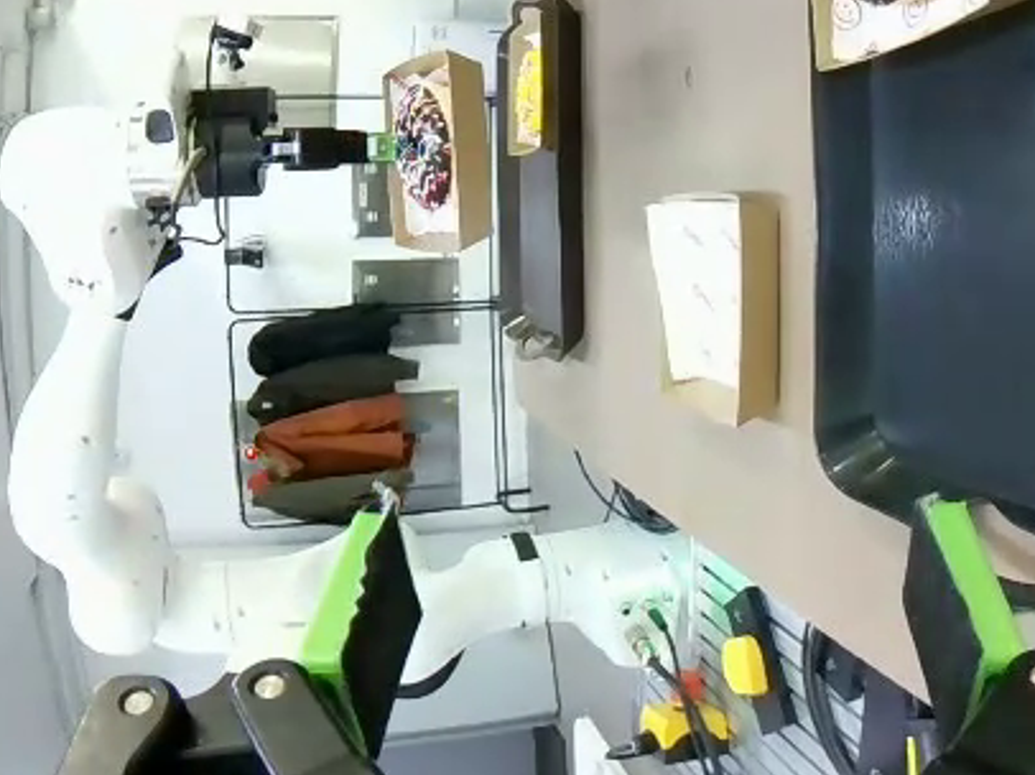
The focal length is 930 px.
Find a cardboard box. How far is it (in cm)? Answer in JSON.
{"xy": [717, 256], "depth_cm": 60.9}
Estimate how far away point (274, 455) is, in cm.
369.6
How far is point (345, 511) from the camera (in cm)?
391.7
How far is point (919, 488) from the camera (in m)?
0.423
